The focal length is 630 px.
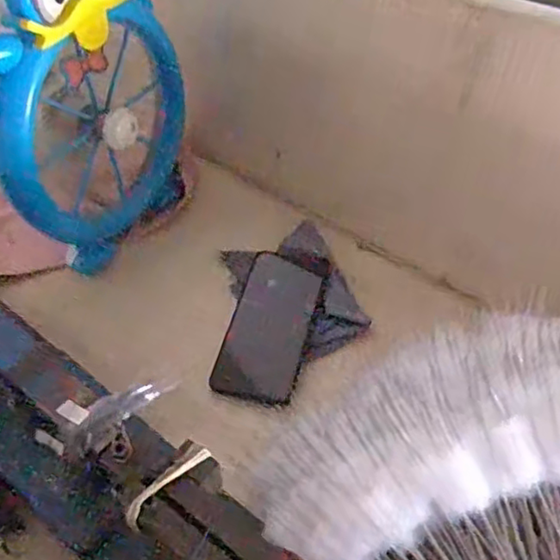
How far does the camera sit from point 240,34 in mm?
628

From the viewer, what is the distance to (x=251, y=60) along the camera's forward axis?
644 millimetres

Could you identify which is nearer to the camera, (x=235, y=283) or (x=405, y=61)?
(x=405, y=61)

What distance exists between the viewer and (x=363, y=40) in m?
0.559

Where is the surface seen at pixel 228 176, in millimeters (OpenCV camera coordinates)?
(-58, -116, 704)

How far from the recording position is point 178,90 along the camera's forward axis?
2.165 feet

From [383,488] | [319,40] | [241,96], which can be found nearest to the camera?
[383,488]

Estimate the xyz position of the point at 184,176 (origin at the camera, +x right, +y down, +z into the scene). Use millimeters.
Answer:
(-107, -116, 696)

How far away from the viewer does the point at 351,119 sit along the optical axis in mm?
613

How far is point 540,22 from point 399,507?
338 mm

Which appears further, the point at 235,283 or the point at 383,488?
the point at 235,283

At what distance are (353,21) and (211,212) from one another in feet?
0.826

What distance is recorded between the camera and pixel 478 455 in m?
0.366

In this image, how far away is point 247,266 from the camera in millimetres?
638

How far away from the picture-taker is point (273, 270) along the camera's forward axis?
629mm

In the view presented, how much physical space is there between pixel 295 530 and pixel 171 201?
1.343 ft

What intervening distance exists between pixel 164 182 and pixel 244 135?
0.330 ft

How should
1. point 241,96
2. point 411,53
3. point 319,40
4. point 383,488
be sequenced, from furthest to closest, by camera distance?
point 241,96 → point 319,40 → point 411,53 → point 383,488

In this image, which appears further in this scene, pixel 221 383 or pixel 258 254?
pixel 258 254

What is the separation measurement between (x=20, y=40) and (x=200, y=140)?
23.5cm

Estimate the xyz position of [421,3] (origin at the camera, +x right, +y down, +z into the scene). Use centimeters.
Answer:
(10.7, -21.2, 50.1)

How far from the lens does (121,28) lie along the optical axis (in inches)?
22.98

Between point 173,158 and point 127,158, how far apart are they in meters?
0.054
